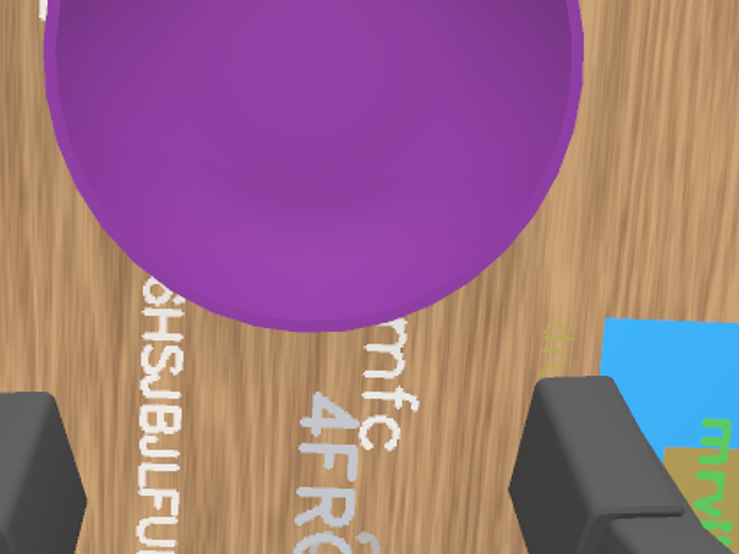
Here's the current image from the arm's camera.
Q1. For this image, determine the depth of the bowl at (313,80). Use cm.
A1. From the viewpoint of this photo, the bowl at (313,80) is 19.2 cm away.

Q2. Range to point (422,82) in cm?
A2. From where the picture was taken, point (422,82) is about 19.6 cm away.

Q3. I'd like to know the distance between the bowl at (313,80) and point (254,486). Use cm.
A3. Point (254,486) lies at a distance from the bowl at (313,80) of about 11.8 cm.

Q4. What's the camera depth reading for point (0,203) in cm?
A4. In camera coordinates, point (0,203) has a depth of 18.6 cm.

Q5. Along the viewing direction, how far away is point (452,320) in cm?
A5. Seen from the camera, point (452,320) lies at a depth of 20.8 cm.

